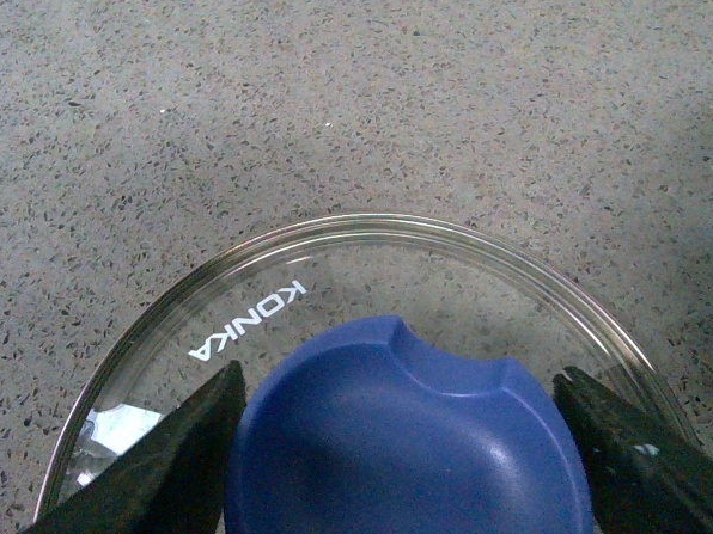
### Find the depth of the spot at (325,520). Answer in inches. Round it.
~3 inches

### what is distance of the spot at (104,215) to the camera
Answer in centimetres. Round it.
~16 centimetres

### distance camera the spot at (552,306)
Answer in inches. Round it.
~6 inches

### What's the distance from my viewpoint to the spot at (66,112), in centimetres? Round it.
~19 centimetres

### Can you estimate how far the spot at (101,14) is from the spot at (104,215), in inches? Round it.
~5 inches

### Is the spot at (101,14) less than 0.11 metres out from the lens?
Nope

